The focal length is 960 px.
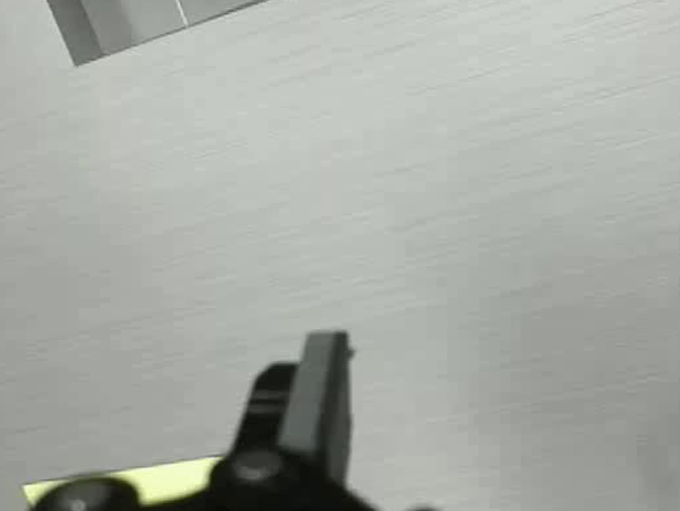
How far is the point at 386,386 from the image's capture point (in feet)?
2.20

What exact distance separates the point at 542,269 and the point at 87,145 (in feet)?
1.03

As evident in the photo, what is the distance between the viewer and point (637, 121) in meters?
0.55

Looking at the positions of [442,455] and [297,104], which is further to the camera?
[442,455]

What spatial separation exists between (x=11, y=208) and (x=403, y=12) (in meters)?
0.32

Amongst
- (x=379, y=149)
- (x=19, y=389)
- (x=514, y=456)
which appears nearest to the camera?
(x=379, y=149)

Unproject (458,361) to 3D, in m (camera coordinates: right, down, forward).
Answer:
(0.081, 0.072, 0.647)

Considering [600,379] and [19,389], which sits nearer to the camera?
[600,379]

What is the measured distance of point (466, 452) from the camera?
0.67 metres

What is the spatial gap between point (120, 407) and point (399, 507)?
8.79 inches

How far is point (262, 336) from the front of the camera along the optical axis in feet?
2.25

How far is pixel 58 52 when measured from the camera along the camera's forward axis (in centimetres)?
64.8

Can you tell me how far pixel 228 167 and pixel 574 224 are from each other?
22.8 centimetres

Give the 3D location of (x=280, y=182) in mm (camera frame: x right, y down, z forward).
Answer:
(-37, -48, 636)

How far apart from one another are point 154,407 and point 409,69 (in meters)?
0.33

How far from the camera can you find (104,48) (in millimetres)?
660

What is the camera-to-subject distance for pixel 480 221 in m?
0.60

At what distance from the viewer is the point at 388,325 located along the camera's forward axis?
652 mm

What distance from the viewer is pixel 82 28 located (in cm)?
65.3

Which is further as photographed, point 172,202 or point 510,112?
point 172,202

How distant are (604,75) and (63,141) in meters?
0.36

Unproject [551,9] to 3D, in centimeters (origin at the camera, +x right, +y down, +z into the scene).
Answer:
(12.1, -14.0, 54.3)

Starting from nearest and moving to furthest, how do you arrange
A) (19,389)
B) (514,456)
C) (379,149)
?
1. (379,149)
2. (514,456)
3. (19,389)
